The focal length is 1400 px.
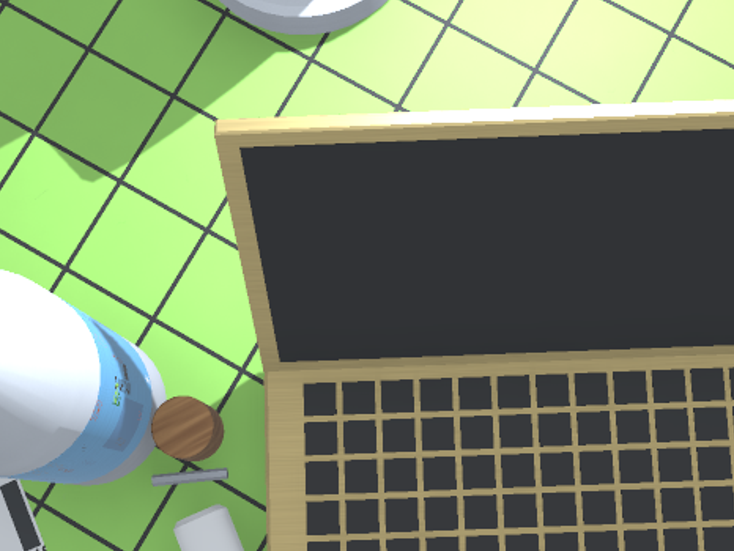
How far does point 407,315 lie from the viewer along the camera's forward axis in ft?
2.136

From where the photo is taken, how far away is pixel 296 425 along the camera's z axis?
68.8 centimetres

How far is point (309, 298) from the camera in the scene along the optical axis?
2.091ft

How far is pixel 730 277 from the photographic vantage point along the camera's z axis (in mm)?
629

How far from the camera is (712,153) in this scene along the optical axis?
21.79 inches

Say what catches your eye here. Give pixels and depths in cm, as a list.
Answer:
- cylinder (188, 428): 66.2 cm

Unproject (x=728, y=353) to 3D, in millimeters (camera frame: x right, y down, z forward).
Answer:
(178, 38, 686)

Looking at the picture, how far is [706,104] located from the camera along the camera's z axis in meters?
0.537

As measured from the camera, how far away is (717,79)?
28.47 inches

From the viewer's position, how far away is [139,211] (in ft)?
2.367
